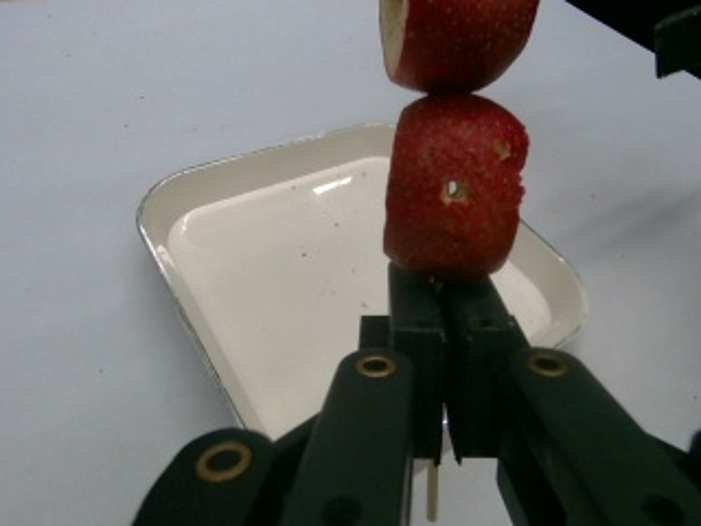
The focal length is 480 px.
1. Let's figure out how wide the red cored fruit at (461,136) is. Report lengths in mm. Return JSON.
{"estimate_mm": 22}
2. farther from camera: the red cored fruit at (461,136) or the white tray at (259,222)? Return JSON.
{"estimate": "white tray"}
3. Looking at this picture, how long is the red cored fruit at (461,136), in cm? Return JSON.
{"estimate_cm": 3}
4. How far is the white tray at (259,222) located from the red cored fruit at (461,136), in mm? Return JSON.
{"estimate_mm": 158}
